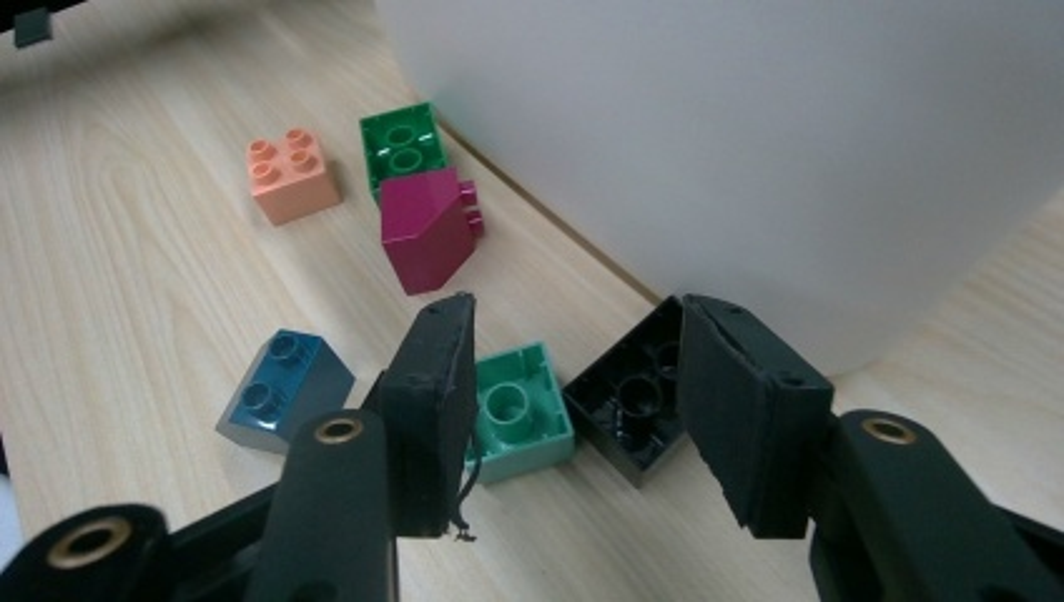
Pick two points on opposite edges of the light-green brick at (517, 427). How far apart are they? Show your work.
Physical size ≈ 3.5 cm
Edge pixels: (495, 354), (530, 469)
Size in the image = √((530 − 495)² + (469 − 354)²) = 120 px
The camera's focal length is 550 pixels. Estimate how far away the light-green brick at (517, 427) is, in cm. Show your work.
Depth = focal length × physical size ÷ size in the image = 550 × 3.5 ÷ 120 = 16.0 cm
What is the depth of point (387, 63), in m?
0.299
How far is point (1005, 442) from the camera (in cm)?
15.9
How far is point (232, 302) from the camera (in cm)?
21.6
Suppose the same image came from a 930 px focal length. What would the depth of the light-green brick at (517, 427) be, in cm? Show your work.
Depth = focal length × physical size ÷ size in the image = 930 × 3.5 ÷ 120 = 27.1 cm
